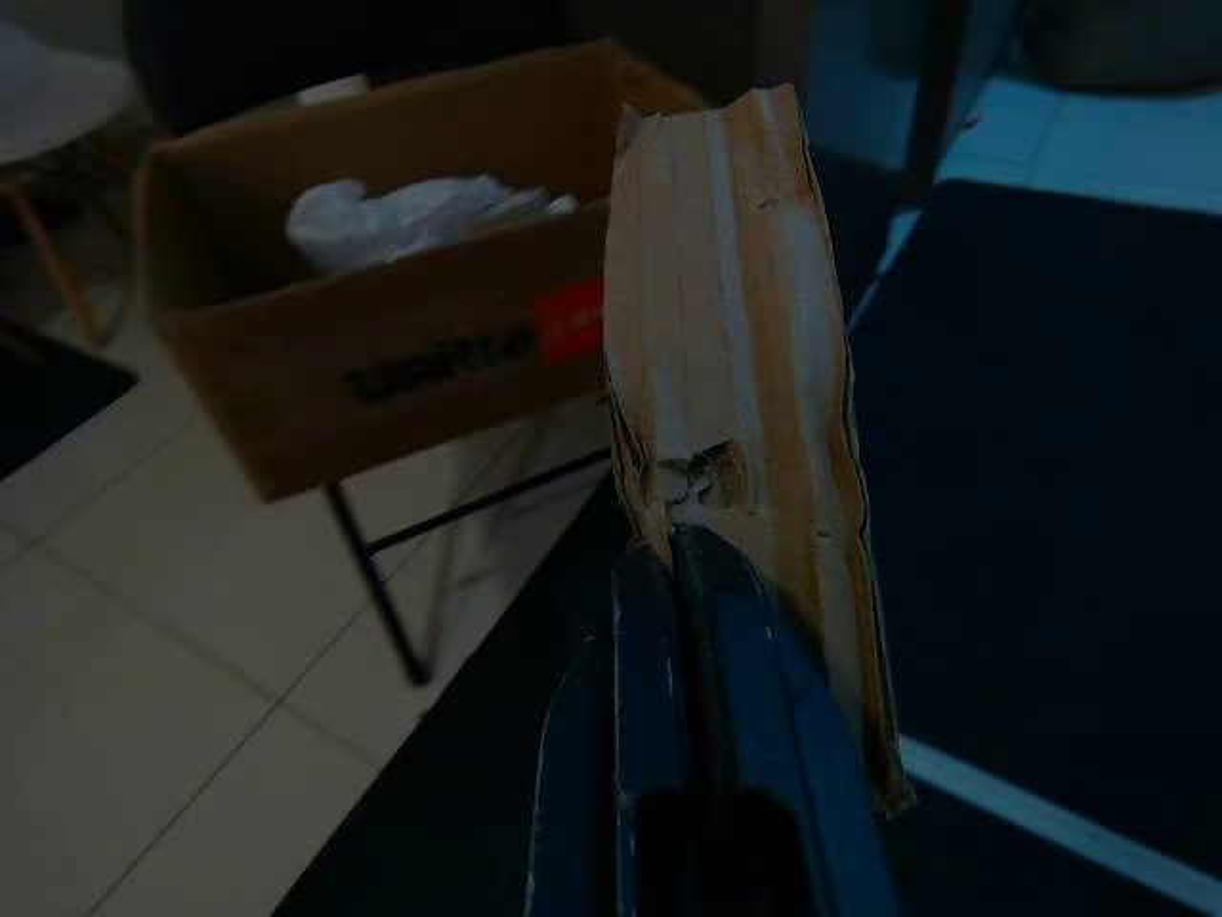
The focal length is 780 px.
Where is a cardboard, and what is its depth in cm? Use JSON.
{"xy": [722, 319], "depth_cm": 12.7}
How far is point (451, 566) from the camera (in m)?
1.012
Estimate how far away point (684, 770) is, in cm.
6.8
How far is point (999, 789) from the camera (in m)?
0.737
